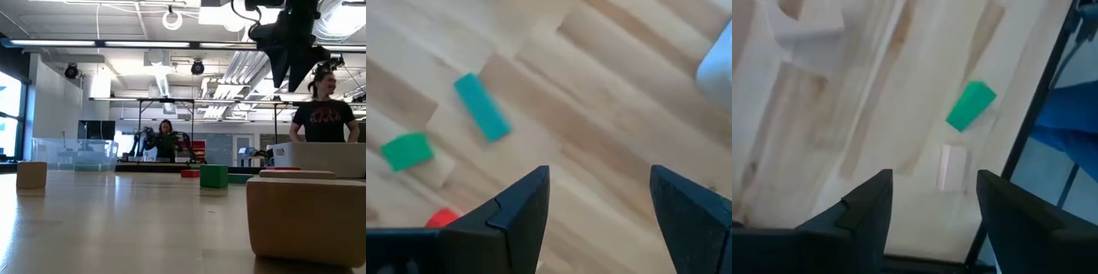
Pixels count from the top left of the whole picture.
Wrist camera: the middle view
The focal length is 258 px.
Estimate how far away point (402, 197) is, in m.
0.291
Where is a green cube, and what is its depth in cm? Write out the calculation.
Pixel: (407, 149)
Edges: (400, 136), (412, 165)
Span in the image = √((412 − 400)² + (165 − 136)²) = 31 px
True span ≈ 3.2 cm
Distance from the camera = focal length × true span / span in the image = 258 × 3.2 / 31 = 26.6 cm
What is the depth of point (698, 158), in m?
0.292
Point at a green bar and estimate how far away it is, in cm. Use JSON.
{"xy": [483, 107], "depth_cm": 27.1}
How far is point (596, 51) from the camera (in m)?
0.280
